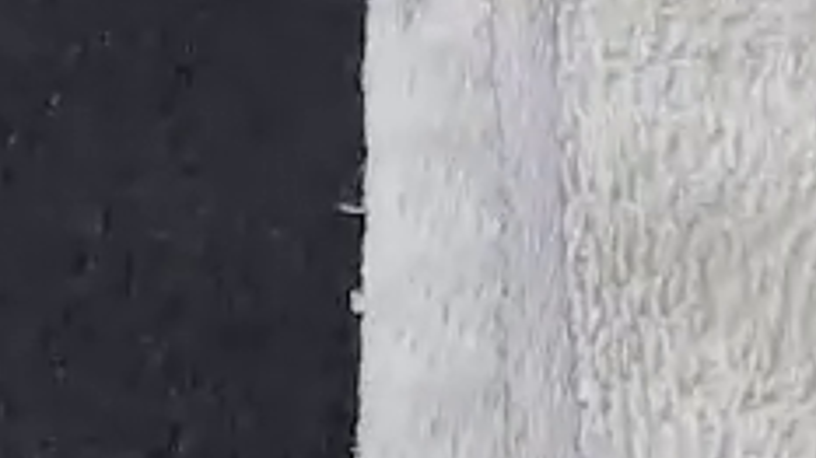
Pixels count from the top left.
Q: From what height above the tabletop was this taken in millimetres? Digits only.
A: 163
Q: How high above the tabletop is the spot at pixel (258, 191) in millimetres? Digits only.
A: 0
